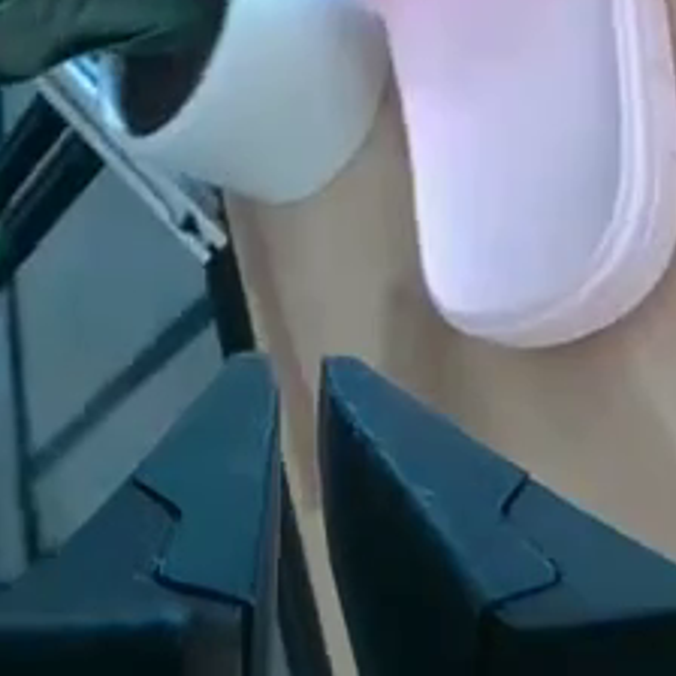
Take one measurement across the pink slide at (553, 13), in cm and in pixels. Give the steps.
Actual size ≈ 8.6 cm
Edge pixels: (388, 28), (662, 4)
Size in pixels = √((662 − 388)² + (28 − 4)²) = 275 px
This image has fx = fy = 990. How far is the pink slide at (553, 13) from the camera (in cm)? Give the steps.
Distance = focal length × actual size / size in pixels = 990 × 8.6 / 275 = 31.0 cm
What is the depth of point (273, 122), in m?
0.353
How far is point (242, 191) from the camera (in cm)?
38.8
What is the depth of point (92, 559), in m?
0.063
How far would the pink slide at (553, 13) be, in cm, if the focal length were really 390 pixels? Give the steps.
Distance = focal length × actual size / size in pixels = 390 × 8.6 / 275 = 12.2 cm
